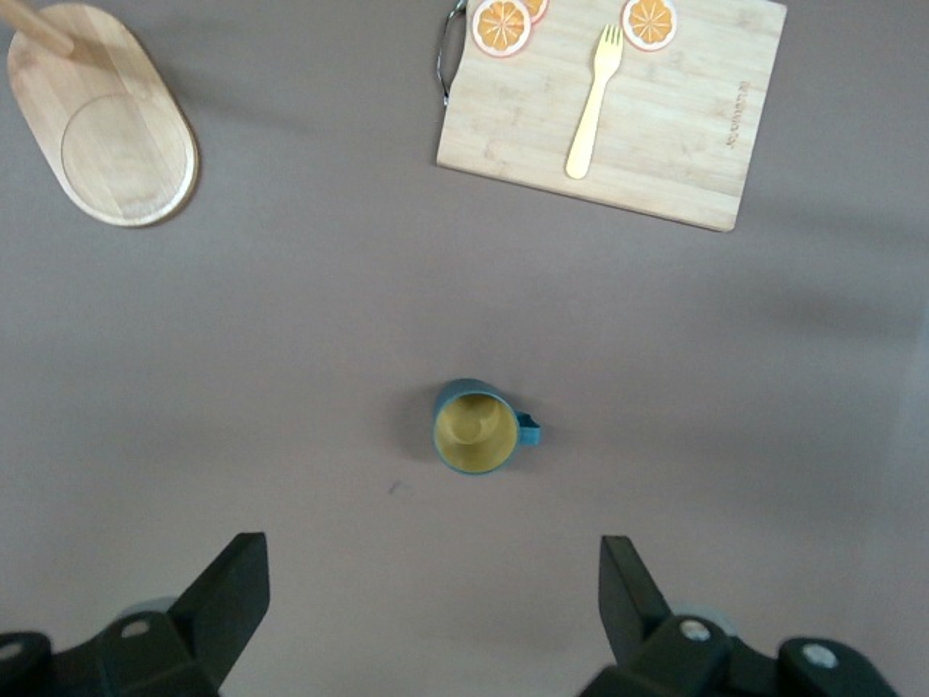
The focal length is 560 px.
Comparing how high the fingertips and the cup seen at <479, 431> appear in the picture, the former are lower.
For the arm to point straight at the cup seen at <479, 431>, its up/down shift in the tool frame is 5.3cm down.
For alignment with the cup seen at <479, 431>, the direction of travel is right.
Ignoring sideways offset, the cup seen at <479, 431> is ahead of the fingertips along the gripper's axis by 41.2cm.
